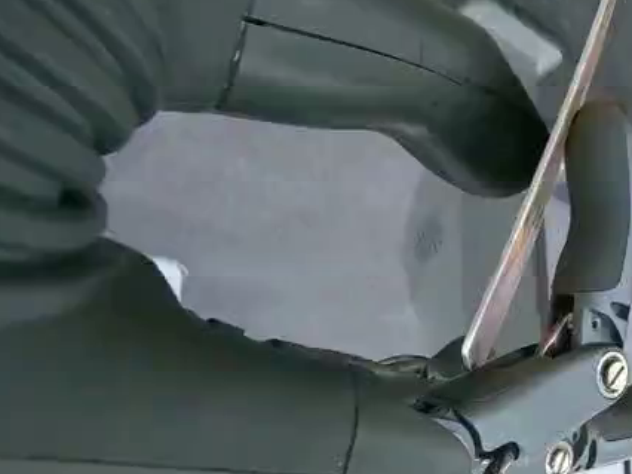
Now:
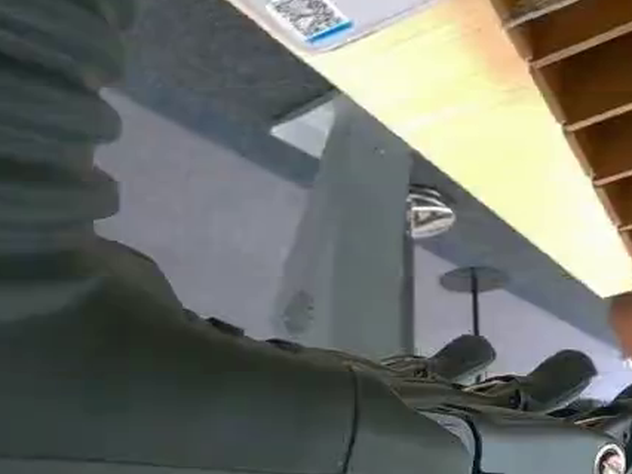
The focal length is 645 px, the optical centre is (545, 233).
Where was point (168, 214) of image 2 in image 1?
[306, 171]
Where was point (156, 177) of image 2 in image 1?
[292, 130]
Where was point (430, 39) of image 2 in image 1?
out of view
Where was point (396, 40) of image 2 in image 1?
out of view
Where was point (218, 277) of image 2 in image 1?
[357, 238]
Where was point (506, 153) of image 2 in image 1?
out of view
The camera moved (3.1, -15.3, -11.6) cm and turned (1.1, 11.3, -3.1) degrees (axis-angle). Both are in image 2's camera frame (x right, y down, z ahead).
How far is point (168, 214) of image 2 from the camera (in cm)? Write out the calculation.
In image 1: (306, 171)
Lens distortion: small
Corrected for the turn = (306, 171) rotated by (-1.1, -11.3, 3.1) degrees = (152, 160)
Disparity in y = 160 − 214 = -54 px
Pixels from centre = 160 − 233 = -73 px
Depth = (focal length × move down − pixels from centre × move ahead) ÷ disparity = (645 × (-15.3) − (-73) × (-11.6)) ÷ (-54) = (-9868.5 − 846.8) ÷ (-54) = -10715.3 ÷ (-54) = 198.4 cm
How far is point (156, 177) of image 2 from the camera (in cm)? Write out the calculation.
In image 1: (292, 130)
Lens distortion: small
Corrected for the turn = (292, 130) rotated by (-1.1, -11.3, 3.1) degrees = (138, 114)
Disparity in y = 114 − 177 = -63 px
Pixels from centre = 114 − 233 = -119 px
Depth = (focal length × move down − pixels from centre × move ahead) ÷ disparity = (645 × (-15.3) − (-119) × (-11.6)) ÷ (-63) = (-9868.5 − 1380.4) ÷ (-63) = -11248.9 ÷ (-63) = 178.6 cm
